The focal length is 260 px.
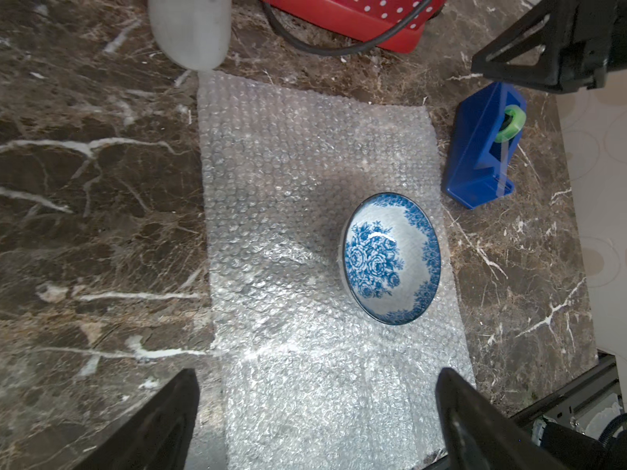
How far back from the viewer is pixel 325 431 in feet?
0.846

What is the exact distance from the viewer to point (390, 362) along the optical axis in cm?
29.9

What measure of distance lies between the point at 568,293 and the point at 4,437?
749 mm

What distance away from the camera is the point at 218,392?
22.4 cm

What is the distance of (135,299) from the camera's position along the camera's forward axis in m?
0.207

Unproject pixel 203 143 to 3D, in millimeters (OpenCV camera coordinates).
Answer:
(-96, -75, 233)

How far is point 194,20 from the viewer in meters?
0.197

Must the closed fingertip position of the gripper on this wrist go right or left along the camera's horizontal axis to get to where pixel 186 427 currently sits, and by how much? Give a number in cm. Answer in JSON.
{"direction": "left", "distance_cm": 4.3}

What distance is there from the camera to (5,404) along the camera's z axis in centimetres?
17.1

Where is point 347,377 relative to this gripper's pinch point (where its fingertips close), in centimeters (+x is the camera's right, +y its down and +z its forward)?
(3.4, 8.8, 17.8)

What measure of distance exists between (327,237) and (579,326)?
556 mm

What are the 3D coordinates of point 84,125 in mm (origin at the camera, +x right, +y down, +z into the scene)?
(-177, -79, 205)

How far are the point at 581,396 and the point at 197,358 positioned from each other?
25.66 inches

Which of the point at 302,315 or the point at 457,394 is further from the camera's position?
the point at 302,315

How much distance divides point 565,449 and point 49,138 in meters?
0.648

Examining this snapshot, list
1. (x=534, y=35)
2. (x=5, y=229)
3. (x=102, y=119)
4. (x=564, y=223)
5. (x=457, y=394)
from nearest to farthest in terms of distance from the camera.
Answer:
(x=457, y=394) < (x=5, y=229) < (x=102, y=119) < (x=534, y=35) < (x=564, y=223)

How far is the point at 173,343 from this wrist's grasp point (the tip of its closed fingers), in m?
0.168

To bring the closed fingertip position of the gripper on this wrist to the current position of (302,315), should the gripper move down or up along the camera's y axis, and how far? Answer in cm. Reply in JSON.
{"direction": "down", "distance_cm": 2.5}

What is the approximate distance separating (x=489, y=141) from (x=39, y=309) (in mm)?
472

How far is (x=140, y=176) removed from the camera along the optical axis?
21.7cm

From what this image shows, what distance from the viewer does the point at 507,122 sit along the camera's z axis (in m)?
0.336

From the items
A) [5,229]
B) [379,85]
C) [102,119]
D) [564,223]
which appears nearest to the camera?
[5,229]

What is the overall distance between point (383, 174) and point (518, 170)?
309mm

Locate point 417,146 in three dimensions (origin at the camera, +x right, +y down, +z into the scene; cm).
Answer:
(14.3, -11.3, 36.0)

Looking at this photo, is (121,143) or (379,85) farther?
(379,85)

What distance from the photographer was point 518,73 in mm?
242

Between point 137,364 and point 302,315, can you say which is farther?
point 302,315
